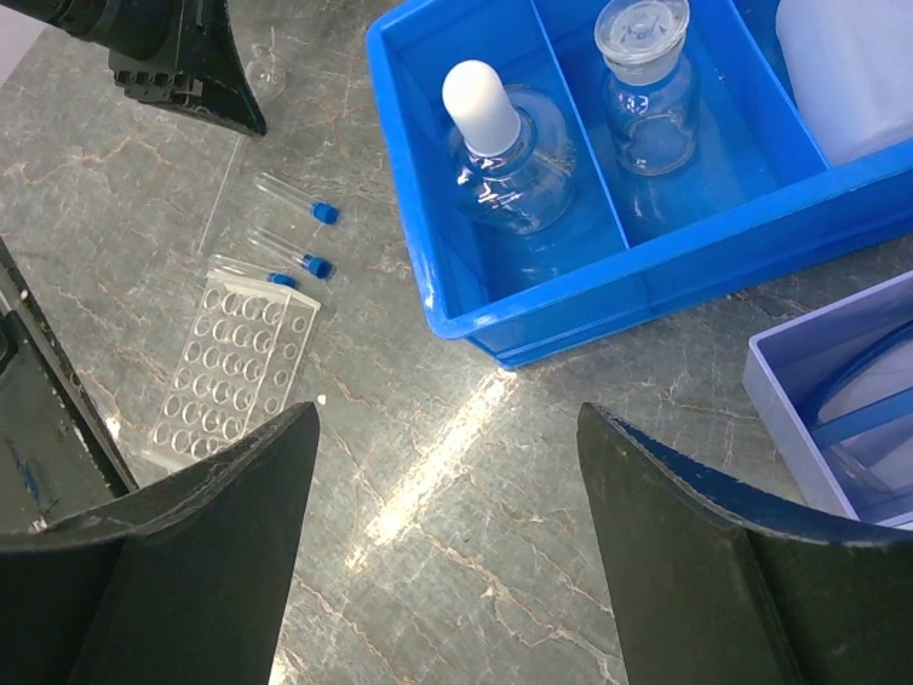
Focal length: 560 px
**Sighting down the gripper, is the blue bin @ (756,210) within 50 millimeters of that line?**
no

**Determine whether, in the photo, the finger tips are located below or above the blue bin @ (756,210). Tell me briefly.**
In the photo, the finger tips are below the blue bin @ (756,210).

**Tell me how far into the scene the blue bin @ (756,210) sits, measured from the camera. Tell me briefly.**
It's 205 millimeters away.

